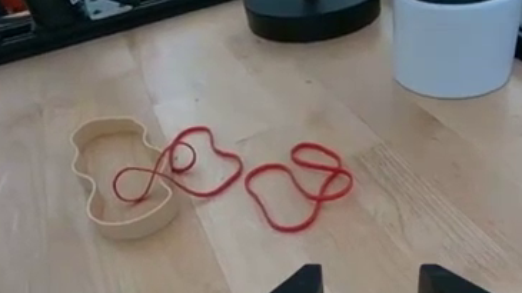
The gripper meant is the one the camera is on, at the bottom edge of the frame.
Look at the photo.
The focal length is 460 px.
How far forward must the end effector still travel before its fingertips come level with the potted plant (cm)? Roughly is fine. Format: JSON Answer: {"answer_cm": 25}
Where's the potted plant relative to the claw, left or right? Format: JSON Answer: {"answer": "right"}
